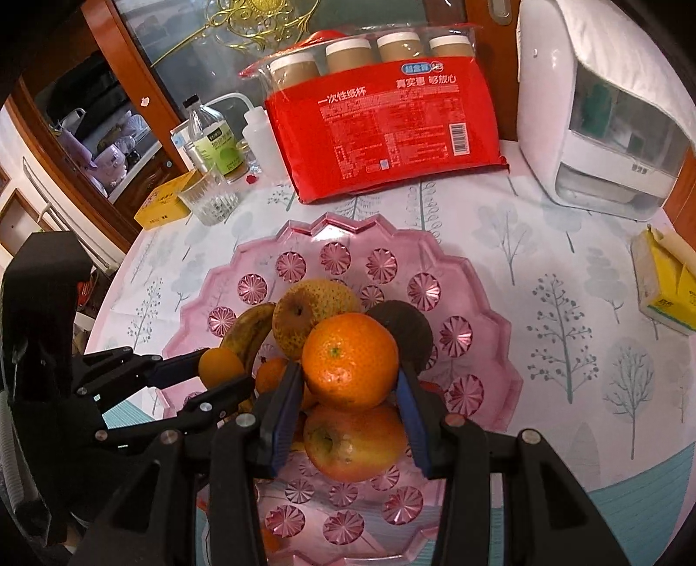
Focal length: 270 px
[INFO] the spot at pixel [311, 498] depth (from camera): 15.6 cm
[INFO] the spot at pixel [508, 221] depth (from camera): 26.2 cm
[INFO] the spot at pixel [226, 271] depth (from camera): 23.4 cm
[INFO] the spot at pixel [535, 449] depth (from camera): 5.7 cm
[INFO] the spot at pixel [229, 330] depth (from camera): 21.3 cm
